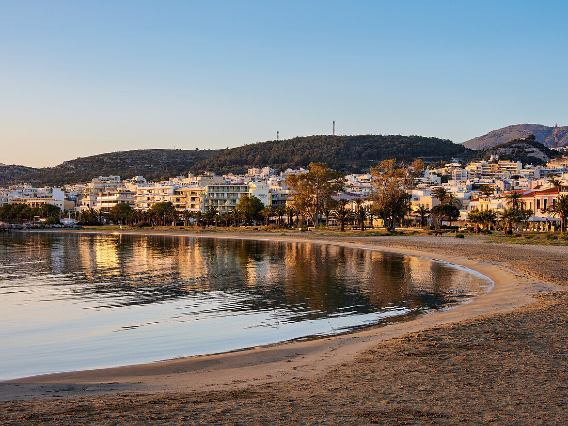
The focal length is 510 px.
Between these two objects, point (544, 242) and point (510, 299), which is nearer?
point (510, 299)

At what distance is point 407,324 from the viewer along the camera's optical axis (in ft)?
49.1

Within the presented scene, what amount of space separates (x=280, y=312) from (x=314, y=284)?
8.23 m

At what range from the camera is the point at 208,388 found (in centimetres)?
882

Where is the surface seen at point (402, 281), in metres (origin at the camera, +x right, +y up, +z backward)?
(6.35, -3.68, -27.22)

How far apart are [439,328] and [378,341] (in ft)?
7.07

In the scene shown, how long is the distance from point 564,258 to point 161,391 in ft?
107

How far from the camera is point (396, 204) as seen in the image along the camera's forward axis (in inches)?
3086

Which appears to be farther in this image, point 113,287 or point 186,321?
point 113,287

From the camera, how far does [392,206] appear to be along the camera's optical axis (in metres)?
78.2

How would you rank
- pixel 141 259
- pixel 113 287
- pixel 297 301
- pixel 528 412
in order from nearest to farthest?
pixel 528 412 < pixel 297 301 < pixel 113 287 < pixel 141 259

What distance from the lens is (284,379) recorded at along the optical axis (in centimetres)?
921

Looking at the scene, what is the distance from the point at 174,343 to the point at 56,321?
19.2 ft

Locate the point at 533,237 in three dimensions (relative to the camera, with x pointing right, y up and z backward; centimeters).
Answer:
(2768, -269, -5628)

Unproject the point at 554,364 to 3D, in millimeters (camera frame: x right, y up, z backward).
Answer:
(5006, -2806, -9383)

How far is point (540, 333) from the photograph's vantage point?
40.0ft

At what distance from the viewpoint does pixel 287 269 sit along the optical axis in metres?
34.8

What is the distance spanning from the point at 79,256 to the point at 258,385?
4296cm

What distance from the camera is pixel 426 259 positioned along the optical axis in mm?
41312

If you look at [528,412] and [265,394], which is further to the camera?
[265,394]

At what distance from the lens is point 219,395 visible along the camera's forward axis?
27.0 feet

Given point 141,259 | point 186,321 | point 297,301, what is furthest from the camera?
point 141,259

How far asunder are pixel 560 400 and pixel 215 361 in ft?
22.3
